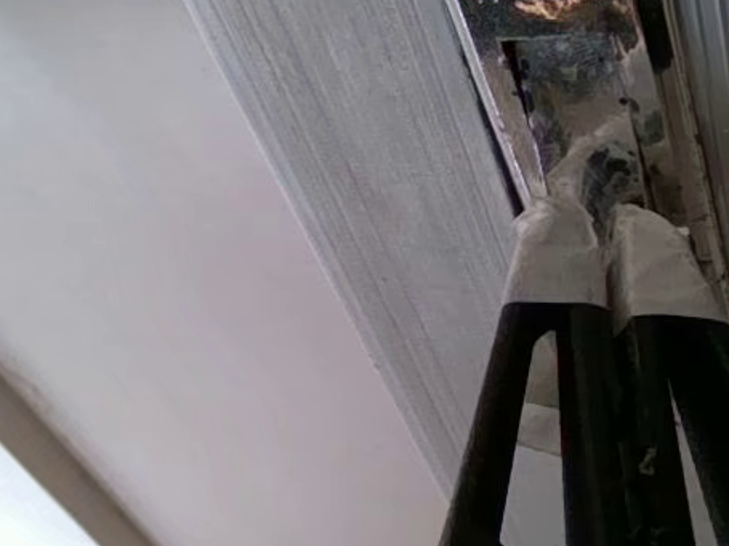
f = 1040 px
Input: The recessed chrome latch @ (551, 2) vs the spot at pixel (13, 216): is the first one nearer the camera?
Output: Yes.
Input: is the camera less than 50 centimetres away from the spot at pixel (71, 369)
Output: No.
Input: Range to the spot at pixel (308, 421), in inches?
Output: 28.7
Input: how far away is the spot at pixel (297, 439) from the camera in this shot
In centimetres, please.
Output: 76.0
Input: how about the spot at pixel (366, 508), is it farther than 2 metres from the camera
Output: No.
